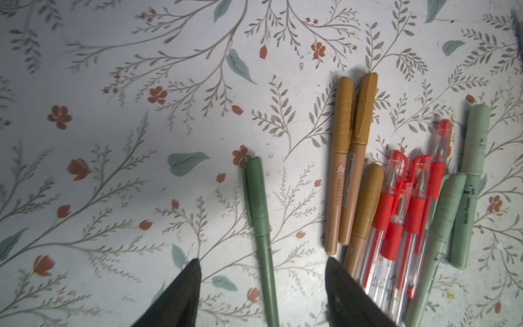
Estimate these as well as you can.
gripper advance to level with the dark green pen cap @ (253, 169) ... 62 mm
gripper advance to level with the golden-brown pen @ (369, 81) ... 95 mm
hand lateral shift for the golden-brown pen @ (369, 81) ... right: 86 mm
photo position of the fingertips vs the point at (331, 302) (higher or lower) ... higher
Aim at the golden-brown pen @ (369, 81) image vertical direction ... up
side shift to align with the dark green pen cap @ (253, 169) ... left: 6 mm
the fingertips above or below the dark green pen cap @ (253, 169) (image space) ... below
